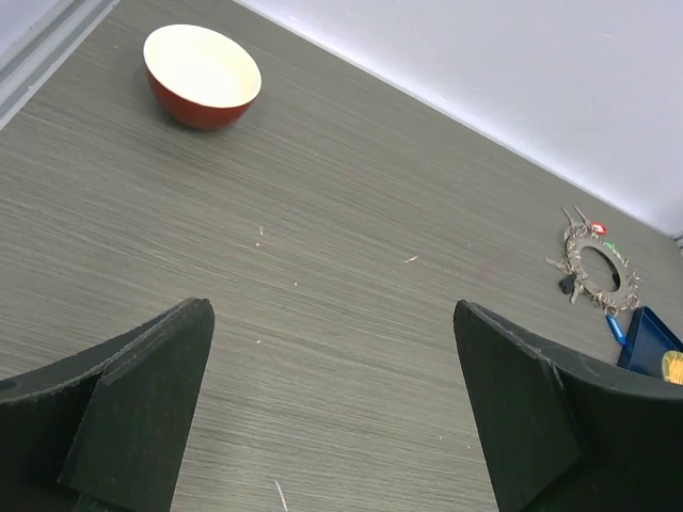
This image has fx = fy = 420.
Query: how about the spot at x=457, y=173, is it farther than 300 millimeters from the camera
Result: Yes
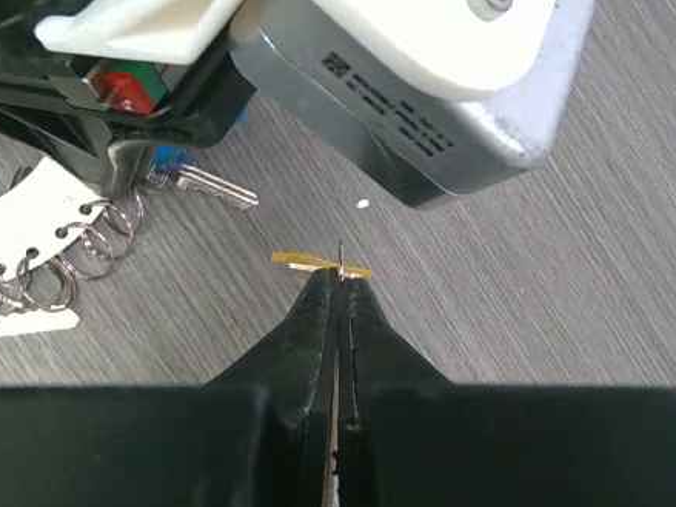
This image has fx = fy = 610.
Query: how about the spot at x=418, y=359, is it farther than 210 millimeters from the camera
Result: No
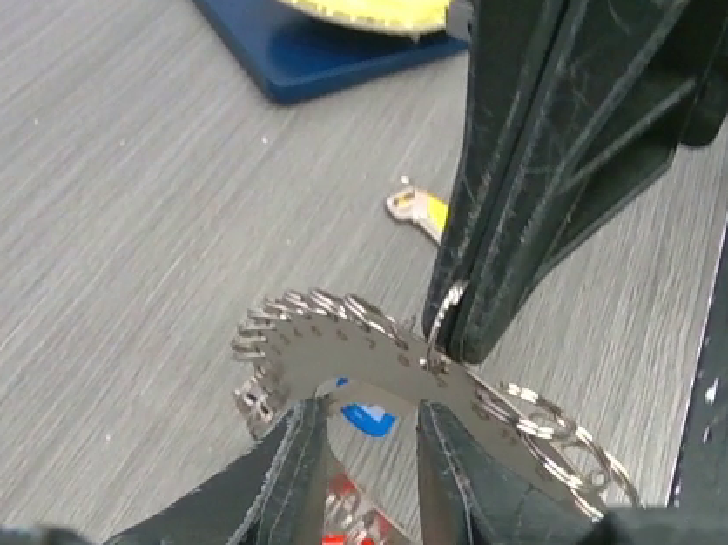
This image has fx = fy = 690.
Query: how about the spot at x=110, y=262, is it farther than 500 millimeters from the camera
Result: No
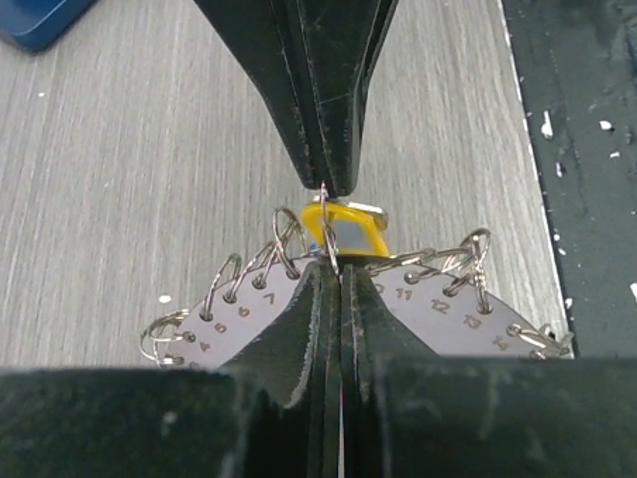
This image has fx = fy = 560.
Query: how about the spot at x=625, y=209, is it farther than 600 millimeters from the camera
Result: No
